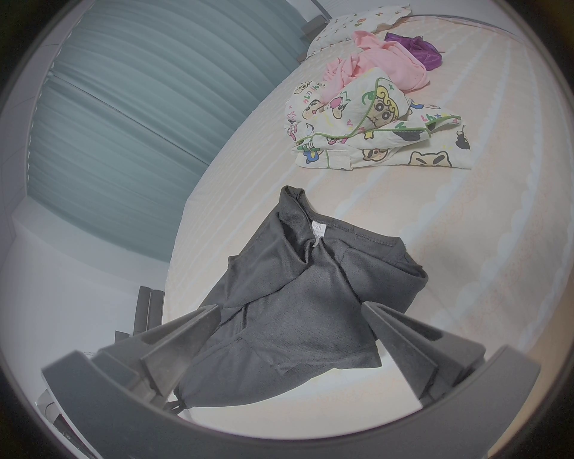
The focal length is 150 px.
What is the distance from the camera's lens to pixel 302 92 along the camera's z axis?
0.802ft

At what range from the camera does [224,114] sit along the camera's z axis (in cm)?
113.1

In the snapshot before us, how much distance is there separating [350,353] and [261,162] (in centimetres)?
43.1

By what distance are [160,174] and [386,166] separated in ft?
6.138

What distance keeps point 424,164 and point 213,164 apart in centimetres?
116.8

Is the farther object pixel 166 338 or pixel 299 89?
pixel 299 89

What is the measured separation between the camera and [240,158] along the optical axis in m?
0.561

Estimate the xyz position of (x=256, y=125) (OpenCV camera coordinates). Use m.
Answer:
(-0.144, -0.499, 0.649)

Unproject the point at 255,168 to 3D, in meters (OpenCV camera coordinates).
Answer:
(-0.087, -0.169, 0.409)

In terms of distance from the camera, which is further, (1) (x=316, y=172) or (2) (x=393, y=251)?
(1) (x=316, y=172)

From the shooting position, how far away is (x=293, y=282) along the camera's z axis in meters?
0.180

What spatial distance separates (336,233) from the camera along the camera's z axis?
175 mm

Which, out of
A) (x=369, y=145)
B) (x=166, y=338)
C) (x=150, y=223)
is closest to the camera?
(x=166, y=338)

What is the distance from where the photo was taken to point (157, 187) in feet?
4.403

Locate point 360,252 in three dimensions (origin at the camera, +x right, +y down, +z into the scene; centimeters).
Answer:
(7.1, 2.3, 14.1)

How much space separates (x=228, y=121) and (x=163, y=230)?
1.571 m

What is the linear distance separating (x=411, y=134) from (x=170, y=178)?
6.139 ft

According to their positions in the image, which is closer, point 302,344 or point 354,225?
point 302,344

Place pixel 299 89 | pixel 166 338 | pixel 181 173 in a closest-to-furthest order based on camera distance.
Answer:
pixel 166 338, pixel 299 89, pixel 181 173

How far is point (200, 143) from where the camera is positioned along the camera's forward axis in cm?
122.8

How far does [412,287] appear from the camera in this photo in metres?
0.101

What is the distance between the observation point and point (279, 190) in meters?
0.288

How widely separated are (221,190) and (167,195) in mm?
1420
